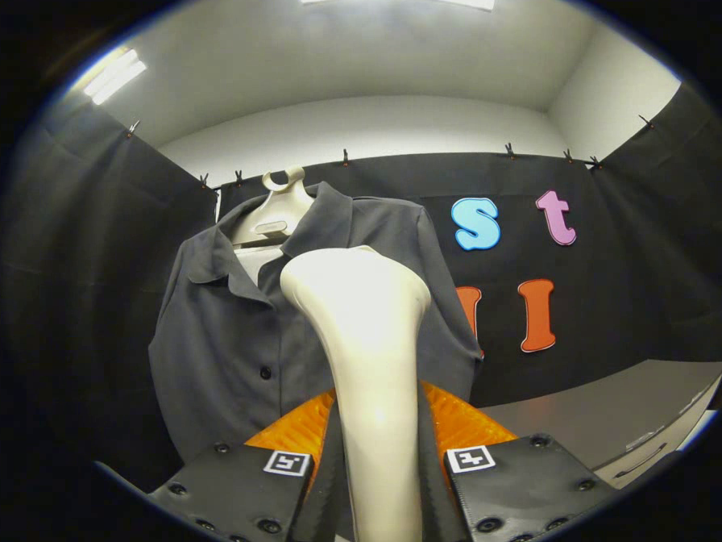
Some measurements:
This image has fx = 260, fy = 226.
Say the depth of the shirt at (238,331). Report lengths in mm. 298 mm
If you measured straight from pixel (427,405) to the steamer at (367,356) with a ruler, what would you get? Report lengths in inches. 1.5 in
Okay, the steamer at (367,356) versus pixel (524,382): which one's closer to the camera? the steamer at (367,356)
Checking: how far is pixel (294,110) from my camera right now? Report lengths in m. 2.146 m
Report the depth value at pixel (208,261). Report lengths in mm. 341 mm
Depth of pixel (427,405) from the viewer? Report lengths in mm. 103 mm
